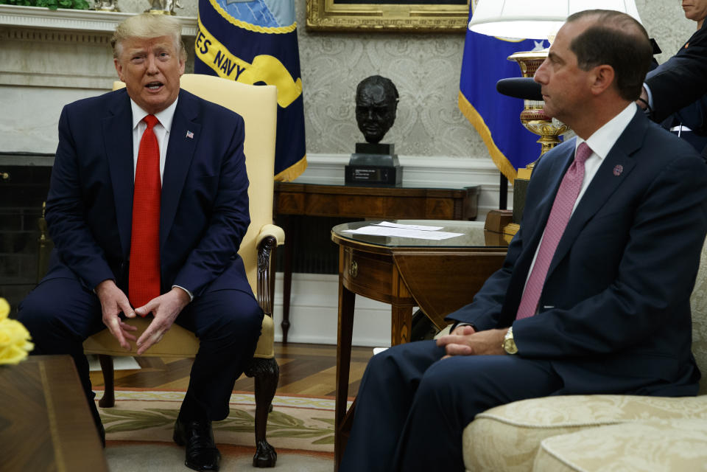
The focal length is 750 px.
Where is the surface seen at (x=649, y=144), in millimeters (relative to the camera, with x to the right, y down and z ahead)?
(612, -188, 1545)

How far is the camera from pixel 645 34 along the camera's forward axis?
1561 millimetres

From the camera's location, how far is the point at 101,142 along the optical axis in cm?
238

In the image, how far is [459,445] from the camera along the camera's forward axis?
1.48 metres

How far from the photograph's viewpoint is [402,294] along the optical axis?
2.05 meters

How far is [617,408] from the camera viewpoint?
1.40 metres

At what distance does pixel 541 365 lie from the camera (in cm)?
154

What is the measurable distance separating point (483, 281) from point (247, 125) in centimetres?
116

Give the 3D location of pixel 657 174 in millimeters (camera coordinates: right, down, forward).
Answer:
(605, -122, 1486)

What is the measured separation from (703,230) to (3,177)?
11.0 feet

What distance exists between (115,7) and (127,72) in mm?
1798

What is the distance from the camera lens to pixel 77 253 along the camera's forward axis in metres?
2.30

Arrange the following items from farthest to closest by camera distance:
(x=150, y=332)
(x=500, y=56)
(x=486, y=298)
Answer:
(x=500, y=56), (x=150, y=332), (x=486, y=298)

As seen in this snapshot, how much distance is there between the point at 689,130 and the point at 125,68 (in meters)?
1.83

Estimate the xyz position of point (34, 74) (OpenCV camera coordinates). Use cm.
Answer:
(-171, -86, 400)

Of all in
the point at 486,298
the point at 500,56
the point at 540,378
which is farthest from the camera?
the point at 500,56

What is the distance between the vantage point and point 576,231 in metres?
1.56

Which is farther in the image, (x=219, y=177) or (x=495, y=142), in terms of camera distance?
(x=495, y=142)

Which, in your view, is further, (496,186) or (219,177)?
(496,186)

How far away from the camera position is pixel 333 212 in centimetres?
365

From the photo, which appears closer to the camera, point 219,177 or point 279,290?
point 219,177

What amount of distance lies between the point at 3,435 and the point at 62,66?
10.8 feet

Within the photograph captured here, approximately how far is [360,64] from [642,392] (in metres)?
2.91
